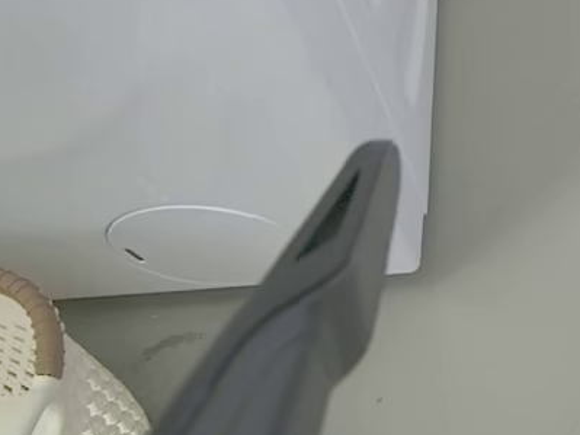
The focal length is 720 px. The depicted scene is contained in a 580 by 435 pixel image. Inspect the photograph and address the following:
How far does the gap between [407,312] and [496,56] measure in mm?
236

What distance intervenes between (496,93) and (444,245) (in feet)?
0.463

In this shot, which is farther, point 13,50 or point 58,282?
point 58,282

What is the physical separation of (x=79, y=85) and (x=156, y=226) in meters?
0.124

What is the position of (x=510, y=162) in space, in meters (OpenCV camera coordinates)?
(0.162, -0.040, 0.528)

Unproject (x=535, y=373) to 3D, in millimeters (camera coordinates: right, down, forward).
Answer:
(151, 100, 446)

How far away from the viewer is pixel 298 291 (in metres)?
0.086

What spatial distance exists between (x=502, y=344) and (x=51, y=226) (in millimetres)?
272

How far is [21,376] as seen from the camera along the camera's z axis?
52.7cm

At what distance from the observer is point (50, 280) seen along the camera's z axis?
0.525 m

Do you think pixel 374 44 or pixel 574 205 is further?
pixel 574 205

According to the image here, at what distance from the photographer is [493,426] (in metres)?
0.442

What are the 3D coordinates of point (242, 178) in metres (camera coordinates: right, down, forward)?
(-0.023, -0.021, 0.391)

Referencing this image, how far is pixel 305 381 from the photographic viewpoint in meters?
0.080

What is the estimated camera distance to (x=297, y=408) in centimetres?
7.7

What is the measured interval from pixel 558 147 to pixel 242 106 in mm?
284

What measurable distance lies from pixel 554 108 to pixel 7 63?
0.375 m

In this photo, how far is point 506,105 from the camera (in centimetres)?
55.7

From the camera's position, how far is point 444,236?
0.519 m

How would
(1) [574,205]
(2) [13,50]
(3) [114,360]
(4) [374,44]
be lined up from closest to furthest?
(2) [13,50]
(4) [374,44]
(1) [574,205]
(3) [114,360]

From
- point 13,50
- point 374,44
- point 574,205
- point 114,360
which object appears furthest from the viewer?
point 114,360

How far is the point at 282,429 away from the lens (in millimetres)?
75
